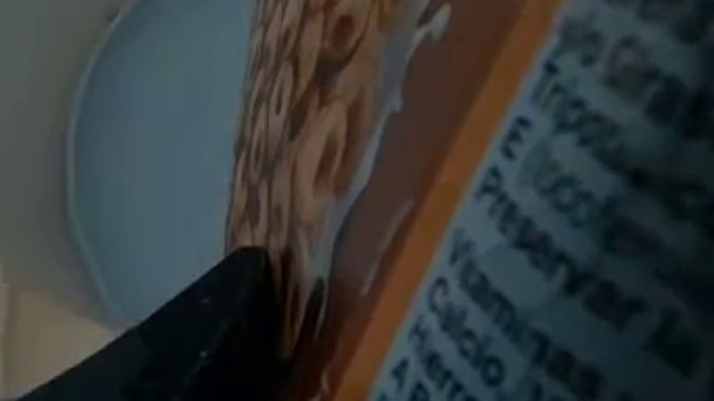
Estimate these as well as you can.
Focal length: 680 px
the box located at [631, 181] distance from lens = 5.0 cm
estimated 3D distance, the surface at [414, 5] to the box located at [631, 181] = 3.6 cm
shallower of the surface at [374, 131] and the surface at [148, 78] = The surface at [374, 131]
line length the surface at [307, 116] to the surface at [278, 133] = 1.4 cm
